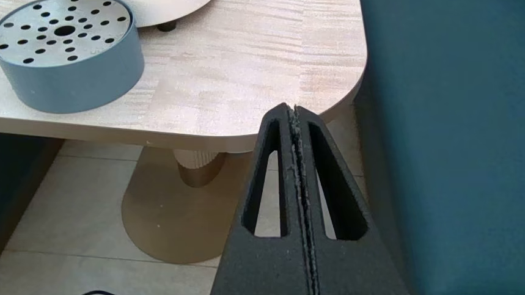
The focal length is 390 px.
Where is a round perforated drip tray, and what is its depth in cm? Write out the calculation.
Pixel: (64, 41)
Opposite edges: (2, 67), (137, 38)
Size in pixels = √((137 − 2)² + (67 − 38)²) = 138 px
Physical size ≈ 11.1 cm
Distance = focal length × physical size ÷ size in pixels = 390 × 11.1 ÷ 138 = 31.4 cm
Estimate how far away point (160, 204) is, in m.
1.119
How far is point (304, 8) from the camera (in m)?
0.464
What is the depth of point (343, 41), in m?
0.417
